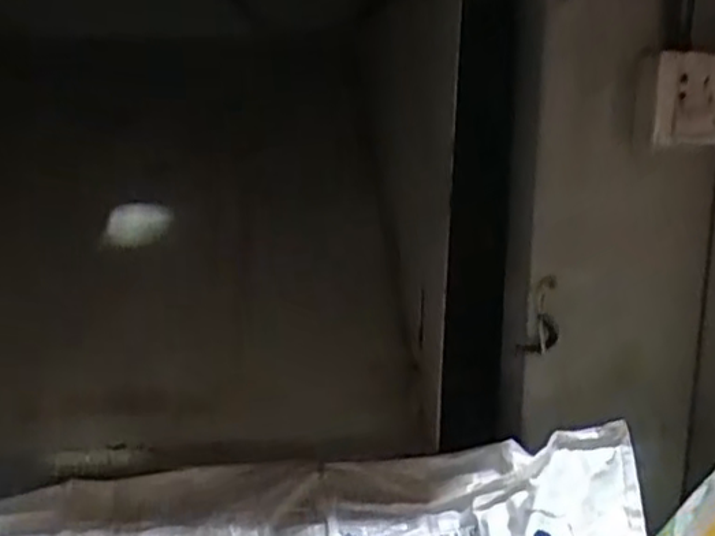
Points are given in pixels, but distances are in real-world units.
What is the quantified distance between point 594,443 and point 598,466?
2.4 cm

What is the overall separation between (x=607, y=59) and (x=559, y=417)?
379mm

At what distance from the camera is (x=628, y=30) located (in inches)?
32.86

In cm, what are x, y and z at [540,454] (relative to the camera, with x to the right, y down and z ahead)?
(17.8, 18.2, 81.4)

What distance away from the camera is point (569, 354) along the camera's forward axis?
0.884 meters

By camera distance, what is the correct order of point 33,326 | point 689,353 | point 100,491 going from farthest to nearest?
point 33,326 → point 689,353 → point 100,491

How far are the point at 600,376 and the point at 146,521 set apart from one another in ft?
1.592

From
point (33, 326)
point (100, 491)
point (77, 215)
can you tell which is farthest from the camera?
point (77, 215)

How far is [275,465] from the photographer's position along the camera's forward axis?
86.3cm

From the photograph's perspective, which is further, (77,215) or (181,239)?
(77,215)

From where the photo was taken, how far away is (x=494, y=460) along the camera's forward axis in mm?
835

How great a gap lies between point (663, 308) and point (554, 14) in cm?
33.2

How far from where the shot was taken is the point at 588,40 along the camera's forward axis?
2.591ft

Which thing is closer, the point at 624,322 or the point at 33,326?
the point at 624,322

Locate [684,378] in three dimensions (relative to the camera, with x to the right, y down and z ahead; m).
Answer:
(0.357, 0.120, 0.910)

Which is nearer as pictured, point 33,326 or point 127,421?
point 127,421

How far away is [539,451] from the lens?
0.812 metres

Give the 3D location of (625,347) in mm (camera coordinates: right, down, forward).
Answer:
(287, 86, 894)

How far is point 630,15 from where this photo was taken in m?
0.826

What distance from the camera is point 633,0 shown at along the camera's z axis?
817mm

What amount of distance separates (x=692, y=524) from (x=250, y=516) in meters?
0.401

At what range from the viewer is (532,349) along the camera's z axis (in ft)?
2.892

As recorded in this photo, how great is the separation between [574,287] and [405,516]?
0.291m
